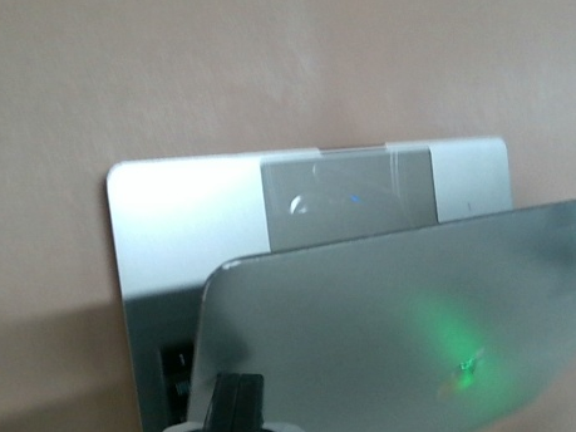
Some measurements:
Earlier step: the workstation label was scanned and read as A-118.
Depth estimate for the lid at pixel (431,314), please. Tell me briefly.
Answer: 21.3 cm or so.
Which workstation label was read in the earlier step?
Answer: A-118
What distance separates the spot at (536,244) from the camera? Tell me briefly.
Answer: The depth is 22.9 cm.
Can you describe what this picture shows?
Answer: A partly open silver laptop sits on a brownish surface, with its grey panel tilted over the keyboard and a dark gripper part at the bottom edge.
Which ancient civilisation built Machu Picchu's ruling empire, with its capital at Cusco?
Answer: The Inca civilisation had its capital at Cusco and built Machu Picchu.
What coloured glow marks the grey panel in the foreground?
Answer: A green glow marks the grey panel.
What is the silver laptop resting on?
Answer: The laptop is resting on a plain brownish surface.
